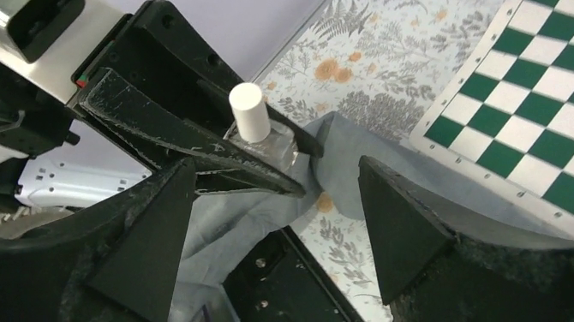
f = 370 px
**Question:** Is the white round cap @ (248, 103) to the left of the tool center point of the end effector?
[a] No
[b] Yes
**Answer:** b

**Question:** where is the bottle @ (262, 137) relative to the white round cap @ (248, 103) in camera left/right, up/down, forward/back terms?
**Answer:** Right 0.2 inches, down 0.7 inches, forward 0.8 inches

